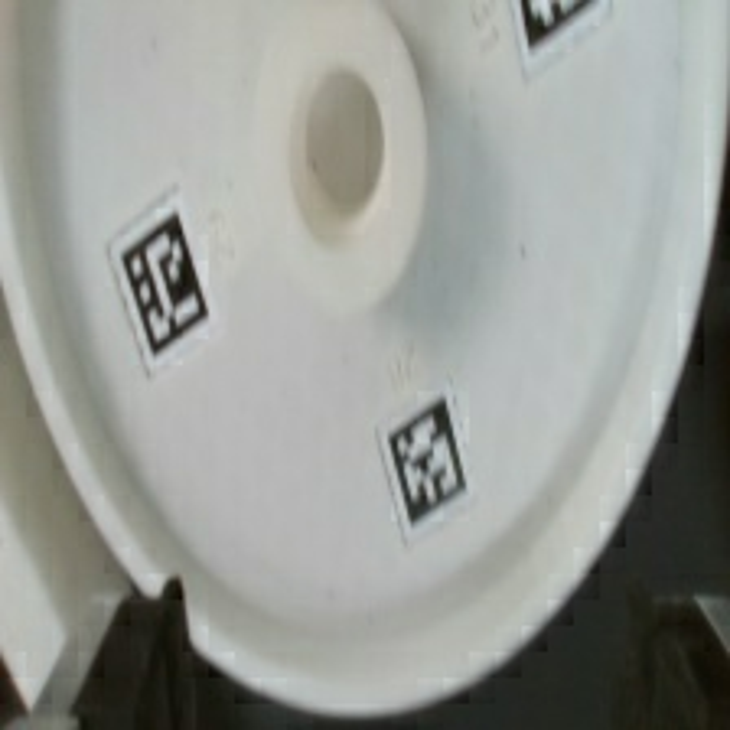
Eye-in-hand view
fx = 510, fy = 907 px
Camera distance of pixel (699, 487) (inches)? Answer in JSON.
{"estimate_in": 7}
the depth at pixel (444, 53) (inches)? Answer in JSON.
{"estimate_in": 6}
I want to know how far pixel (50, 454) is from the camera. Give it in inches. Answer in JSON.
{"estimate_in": 6}
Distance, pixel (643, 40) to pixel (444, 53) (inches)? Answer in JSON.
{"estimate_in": 2}
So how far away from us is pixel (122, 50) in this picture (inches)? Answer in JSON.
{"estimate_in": 6}
